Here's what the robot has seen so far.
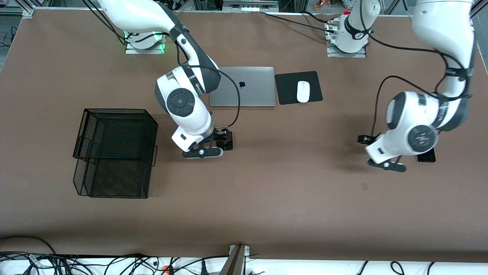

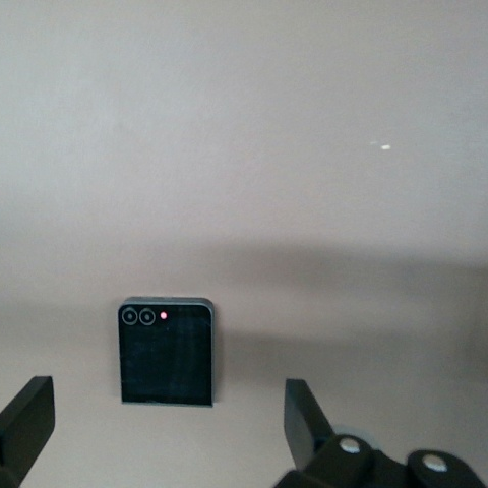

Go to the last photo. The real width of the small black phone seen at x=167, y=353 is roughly 70 millimeters.
